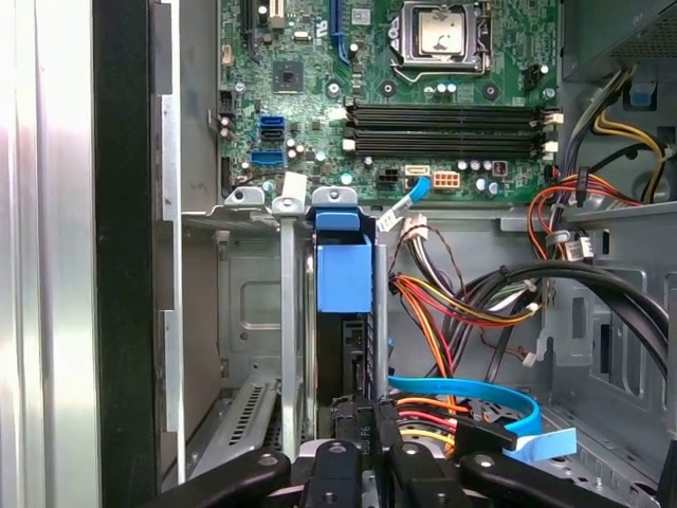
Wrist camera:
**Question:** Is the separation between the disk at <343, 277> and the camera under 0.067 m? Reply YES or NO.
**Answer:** NO

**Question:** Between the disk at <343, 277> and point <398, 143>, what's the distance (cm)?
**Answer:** 17.0 cm

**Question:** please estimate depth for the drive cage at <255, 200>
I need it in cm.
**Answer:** 15.9 cm

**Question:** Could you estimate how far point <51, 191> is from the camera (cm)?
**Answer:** 31.3 cm

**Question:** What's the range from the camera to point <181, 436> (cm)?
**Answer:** 15.3 cm

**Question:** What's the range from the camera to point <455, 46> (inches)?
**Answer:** 11.8 in

